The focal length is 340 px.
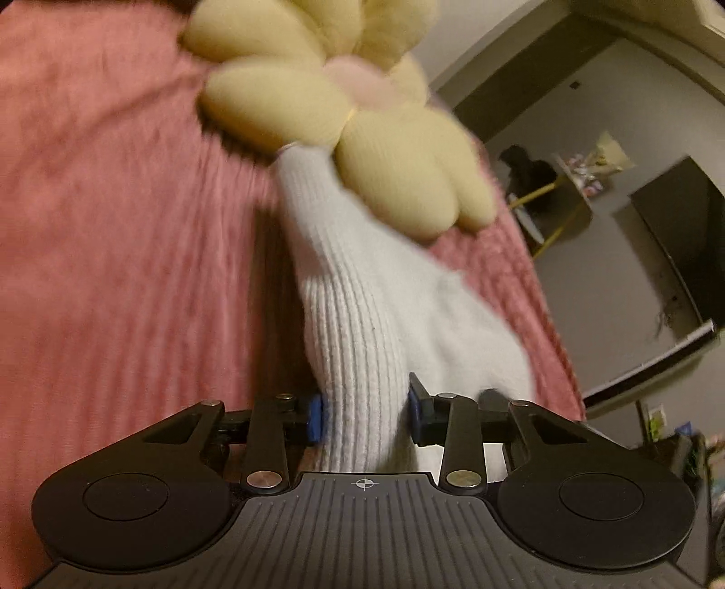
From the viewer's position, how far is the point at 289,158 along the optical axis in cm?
19.9

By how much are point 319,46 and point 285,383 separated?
436 millimetres

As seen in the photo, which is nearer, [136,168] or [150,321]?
[150,321]

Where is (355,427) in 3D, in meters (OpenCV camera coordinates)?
(-0.003, 0.046, 0.117)

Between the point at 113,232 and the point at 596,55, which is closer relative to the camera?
the point at 113,232

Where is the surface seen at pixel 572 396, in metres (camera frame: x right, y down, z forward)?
(0.348, 0.161, 0.471)

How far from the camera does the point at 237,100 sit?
0.799ft

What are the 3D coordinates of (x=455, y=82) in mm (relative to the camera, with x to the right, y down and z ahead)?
(1003, -2379, 3053)

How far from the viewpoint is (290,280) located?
234mm

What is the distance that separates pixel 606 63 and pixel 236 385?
3.37m

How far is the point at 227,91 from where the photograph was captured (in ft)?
0.79

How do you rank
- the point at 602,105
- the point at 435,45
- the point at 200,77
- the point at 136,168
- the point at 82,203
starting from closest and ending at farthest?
the point at 82,203, the point at 136,168, the point at 200,77, the point at 435,45, the point at 602,105

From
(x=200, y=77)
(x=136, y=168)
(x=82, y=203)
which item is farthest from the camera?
(x=200, y=77)

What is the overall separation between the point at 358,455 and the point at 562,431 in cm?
7.0

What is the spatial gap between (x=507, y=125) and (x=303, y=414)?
10.705 ft

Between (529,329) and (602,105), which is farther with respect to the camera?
(602,105)

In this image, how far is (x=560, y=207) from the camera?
1.93 meters

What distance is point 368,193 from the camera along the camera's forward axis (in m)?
0.32

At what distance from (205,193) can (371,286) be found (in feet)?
0.52

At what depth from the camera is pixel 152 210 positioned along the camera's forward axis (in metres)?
0.19

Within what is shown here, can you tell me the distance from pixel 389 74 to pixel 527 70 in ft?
10.54

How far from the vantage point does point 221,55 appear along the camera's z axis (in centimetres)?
30.0

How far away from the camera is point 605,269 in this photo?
5.262 ft
